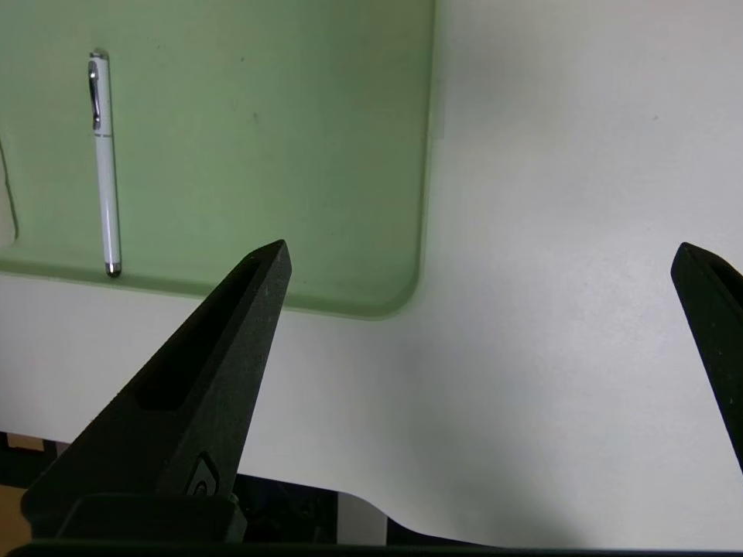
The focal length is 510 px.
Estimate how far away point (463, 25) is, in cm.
27.8
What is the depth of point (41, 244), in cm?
33.7
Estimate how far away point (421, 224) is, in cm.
30.3
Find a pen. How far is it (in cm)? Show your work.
Location: (104, 171)
Endpoints: (97, 50), (111, 277)
Size in the image = √((111 − 97)² + (277 − 50)²) = 227 px
True size ≈ 14.0 cm
Distance = focal length × true size / size in the image = 510 × 14.0 / 227 = 31.5 cm
